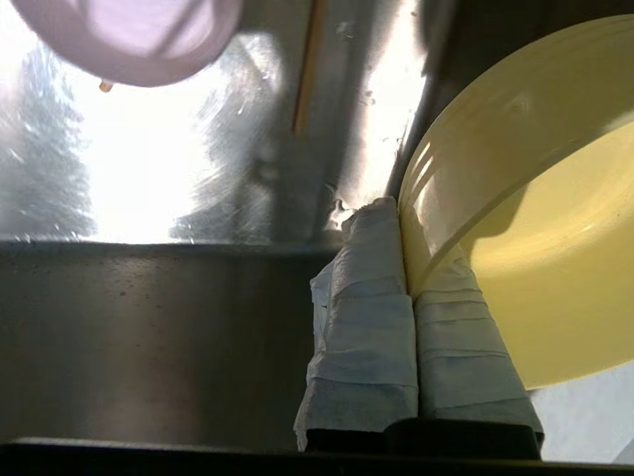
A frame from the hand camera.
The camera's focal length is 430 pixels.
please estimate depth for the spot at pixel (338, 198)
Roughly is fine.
approximately 39 centimeters
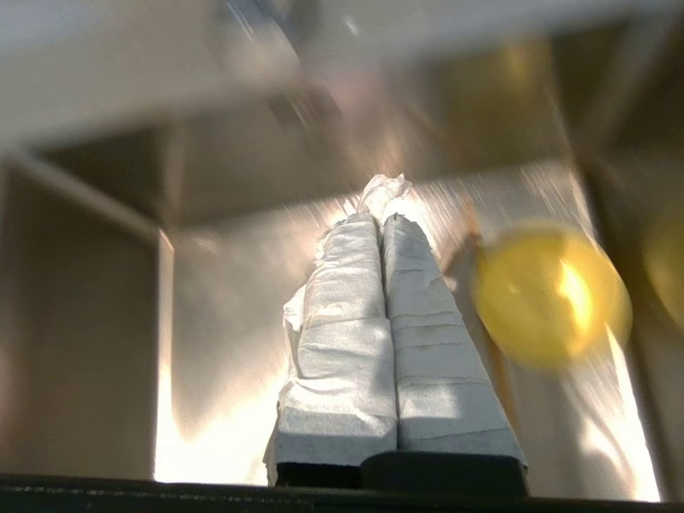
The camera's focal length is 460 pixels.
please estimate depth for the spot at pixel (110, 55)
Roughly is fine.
approximately 36 centimeters
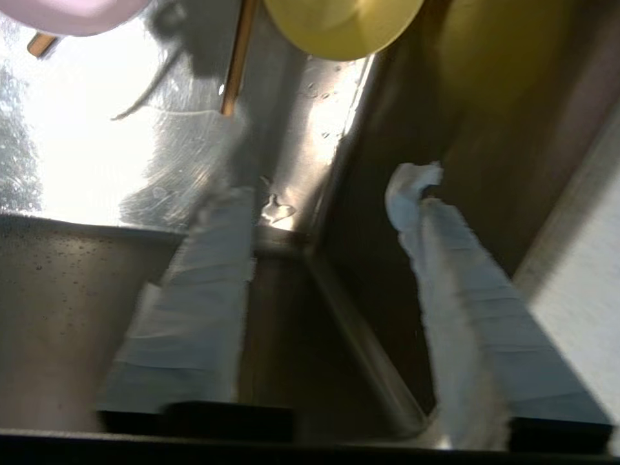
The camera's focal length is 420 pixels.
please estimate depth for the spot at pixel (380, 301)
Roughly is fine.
approximately 31 centimeters
